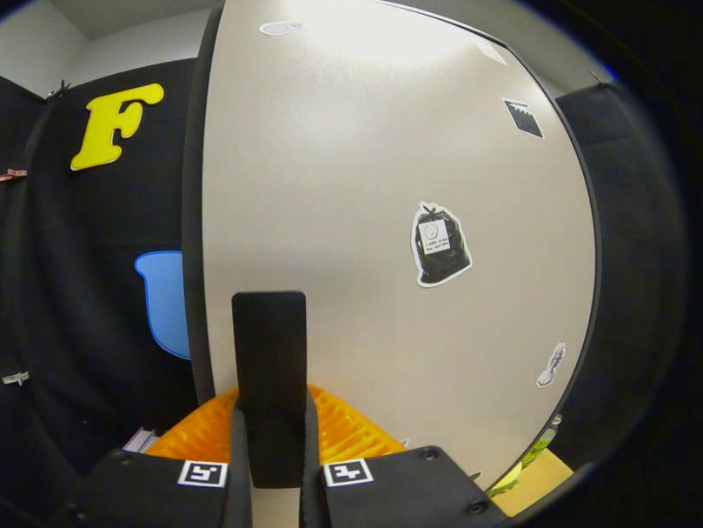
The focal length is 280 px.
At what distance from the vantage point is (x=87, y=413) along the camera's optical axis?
1.383 feet

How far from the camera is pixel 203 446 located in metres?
0.073

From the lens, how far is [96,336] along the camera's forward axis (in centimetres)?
47.2

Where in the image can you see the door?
(374, 235)

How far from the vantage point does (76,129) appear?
0.430 meters

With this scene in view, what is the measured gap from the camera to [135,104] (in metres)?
0.486

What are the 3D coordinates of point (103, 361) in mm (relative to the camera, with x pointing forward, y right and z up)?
(473, -603, -289)

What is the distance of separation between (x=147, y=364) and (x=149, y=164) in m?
0.575

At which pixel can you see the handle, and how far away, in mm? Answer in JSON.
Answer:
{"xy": [270, 357], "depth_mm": 105}

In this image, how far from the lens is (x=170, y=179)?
547 mm

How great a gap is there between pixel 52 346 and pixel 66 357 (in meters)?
0.055

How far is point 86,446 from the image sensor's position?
382 mm

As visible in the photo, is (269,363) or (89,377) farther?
(89,377)

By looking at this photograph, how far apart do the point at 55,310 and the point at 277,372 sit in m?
0.793

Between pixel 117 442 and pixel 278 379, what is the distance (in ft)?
2.866

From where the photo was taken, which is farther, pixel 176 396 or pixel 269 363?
pixel 176 396

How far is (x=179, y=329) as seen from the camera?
0.541 m

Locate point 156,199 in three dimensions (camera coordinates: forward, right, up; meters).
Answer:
(0.540, -0.445, 0.183)
